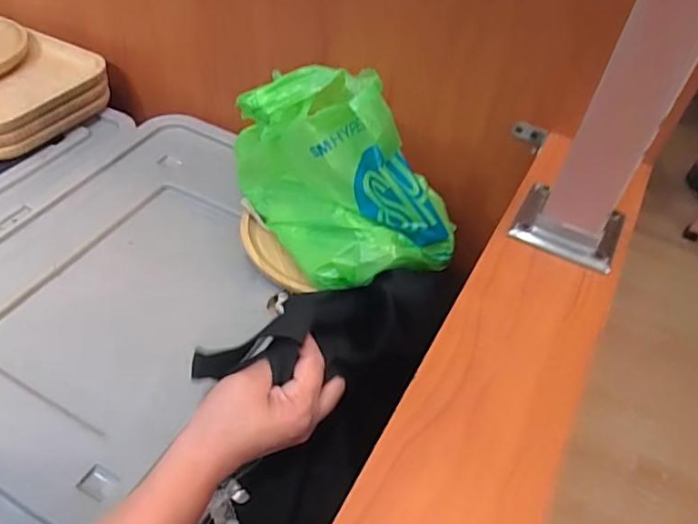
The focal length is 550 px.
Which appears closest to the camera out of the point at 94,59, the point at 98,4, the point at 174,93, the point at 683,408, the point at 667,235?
the point at 94,59

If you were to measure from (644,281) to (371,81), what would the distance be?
1.452m

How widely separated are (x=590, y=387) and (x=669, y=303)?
0.402 meters

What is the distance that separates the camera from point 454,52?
0.675m

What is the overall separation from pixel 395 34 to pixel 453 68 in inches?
3.44

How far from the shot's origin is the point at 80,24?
41.75 inches

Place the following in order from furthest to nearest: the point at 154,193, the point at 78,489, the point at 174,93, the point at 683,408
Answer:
the point at 683,408 > the point at 174,93 > the point at 154,193 > the point at 78,489

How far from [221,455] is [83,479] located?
0.190 meters

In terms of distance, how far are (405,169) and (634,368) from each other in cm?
124.9

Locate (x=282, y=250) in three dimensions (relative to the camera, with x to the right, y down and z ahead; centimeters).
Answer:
(-7.9, -1.3, 64.5)

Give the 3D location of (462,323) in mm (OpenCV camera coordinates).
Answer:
(87, 49, 429)

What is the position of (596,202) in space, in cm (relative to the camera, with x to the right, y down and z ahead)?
(20.2, -4.7, 46.3)

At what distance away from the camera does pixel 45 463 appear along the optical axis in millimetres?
471

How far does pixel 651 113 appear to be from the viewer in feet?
1.335

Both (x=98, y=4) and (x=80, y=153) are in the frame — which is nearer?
(x=80, y=153)

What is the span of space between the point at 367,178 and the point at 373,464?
12.35 inches

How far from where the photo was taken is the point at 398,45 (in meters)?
0.718

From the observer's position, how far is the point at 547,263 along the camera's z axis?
483 mm

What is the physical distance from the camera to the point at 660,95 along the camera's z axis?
0.398 m

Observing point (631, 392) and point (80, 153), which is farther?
point (631, 392)

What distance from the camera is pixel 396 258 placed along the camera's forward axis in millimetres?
564

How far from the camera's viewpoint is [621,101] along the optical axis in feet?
1.344

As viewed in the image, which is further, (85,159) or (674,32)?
(85,159)
